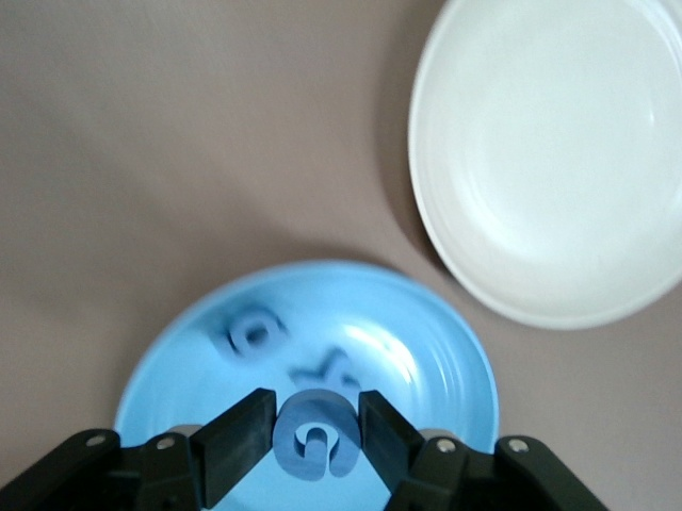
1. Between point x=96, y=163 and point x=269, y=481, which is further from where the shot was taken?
point x=269, y=481
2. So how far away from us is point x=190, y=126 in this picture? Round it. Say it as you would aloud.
eight inches
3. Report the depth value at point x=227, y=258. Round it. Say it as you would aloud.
eight inches
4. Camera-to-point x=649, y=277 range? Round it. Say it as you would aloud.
nine inches
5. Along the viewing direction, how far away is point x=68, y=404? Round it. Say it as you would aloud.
eight inches
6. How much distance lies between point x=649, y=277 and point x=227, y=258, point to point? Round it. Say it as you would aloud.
nine inches
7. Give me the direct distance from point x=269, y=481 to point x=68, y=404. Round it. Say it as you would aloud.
four inches
